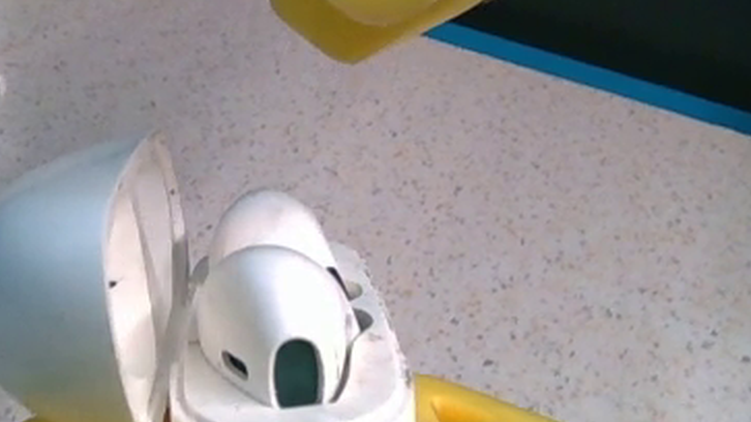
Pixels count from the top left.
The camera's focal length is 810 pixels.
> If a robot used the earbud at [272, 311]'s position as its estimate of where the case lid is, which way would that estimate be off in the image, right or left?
Right
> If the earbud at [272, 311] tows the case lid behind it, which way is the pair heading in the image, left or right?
Right
